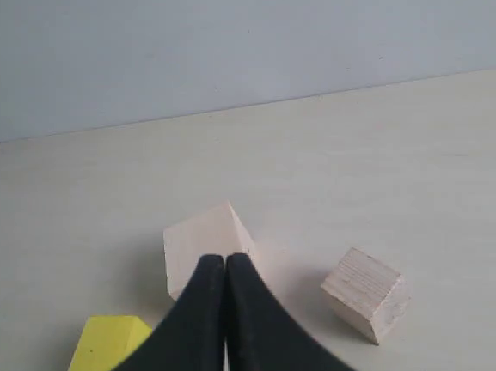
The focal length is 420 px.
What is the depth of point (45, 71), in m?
0.79
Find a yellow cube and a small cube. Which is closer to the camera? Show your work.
Yellow cube: at (111, 337), depth ≈ 41.9 cm
Small cube: at (367, 294), depth ≈ 35.0 cm
Depths: 35.0 < 41.9
Answer: small cube
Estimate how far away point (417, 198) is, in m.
0.45
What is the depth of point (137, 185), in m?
0.67
